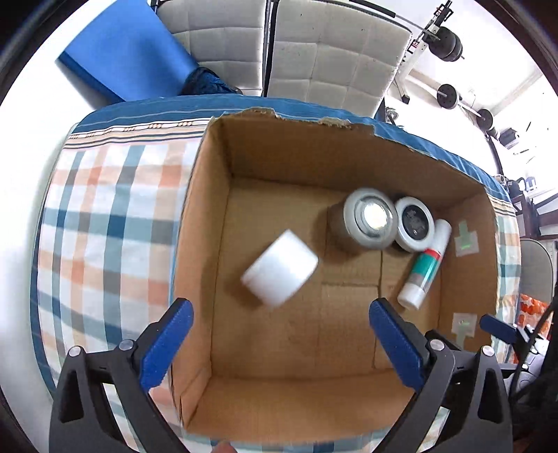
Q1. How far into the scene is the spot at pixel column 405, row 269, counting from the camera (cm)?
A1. 24.6 cm.

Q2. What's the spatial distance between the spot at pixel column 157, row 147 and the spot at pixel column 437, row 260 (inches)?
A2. 15.7 in.

